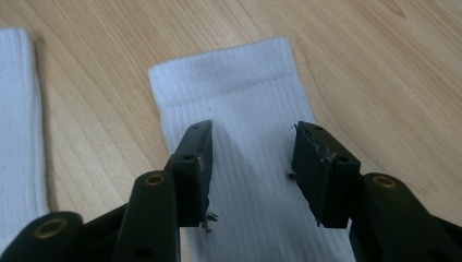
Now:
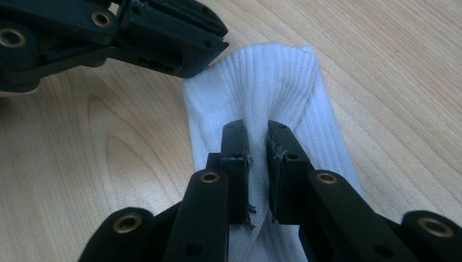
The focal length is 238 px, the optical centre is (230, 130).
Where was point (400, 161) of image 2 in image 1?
[98, 148]
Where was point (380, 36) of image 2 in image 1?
[119, 19]
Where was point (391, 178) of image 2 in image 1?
[85, 165]
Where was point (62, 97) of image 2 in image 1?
out of view
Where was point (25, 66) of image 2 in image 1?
on the gripper
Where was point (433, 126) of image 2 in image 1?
[139, 113]
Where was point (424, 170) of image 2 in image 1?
[117, 157]
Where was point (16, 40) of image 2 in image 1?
on the gripper
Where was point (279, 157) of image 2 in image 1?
on the gripper
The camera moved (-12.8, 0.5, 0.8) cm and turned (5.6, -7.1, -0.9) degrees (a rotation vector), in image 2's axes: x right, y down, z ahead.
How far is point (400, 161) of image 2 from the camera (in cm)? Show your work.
Match in image 1: (98, 148)
Lens distortion: small
Without the rotation = (98, 148) rotated by (-5.6, 7.1, 0.9) degrees = (133, 168)
Shift in x = 133 - 400 = -267 px
Pixels from centre = 133 - 230 = -97 px
Depth = (focal length · move right - pixels from centre · move ahead) / shift = (238 · (-12.8) - (-97) · 0.8) / (-267) = (-3046.4 - (-77.6)) / (-267) = -2968.8 / (-267) = 11.1 cm
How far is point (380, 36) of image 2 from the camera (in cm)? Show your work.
Match in image 1: (119, 19)
Lens distortion: small
Without the rotation = (119, 19) rotated by (-5.6, 7.1, 0.9) degrees = (158, 49)
Shift in x = 158 - 380 = -222 px
Pixels from centre = 158 - 230 = -72 px
Depth = (focal length · move right - pixels from centre · move ahead) / shift = (238 · (-12.8) - (-72) · 0.8) / (-222) = (-3046.4 - (-57.6)) / (-222) = -2988.8 / (-222) = 13.5 cm
